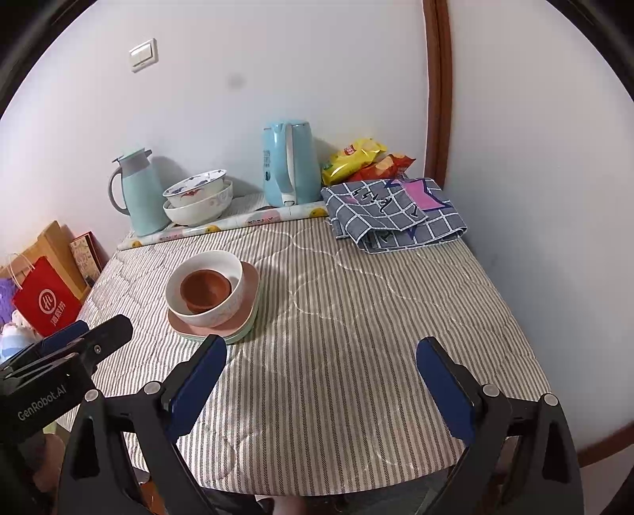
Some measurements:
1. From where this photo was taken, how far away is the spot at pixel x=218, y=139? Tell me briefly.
Estimated at 56 cm.
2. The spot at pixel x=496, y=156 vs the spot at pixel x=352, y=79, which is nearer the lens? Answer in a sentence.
It looks like the spot at pixel x=496, y=156 is nearer.
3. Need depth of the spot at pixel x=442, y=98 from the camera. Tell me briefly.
Maybe 49 cm.
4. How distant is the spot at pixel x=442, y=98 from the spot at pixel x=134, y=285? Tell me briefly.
~91 cm
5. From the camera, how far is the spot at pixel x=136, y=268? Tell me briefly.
Roughly 46 cm from the viewpoint.
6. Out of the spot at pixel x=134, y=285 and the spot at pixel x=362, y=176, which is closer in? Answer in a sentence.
Pretty sure it's the spot at pixel x=134, y=285.
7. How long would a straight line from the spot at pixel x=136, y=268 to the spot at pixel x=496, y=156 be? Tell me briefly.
About 88 cm.
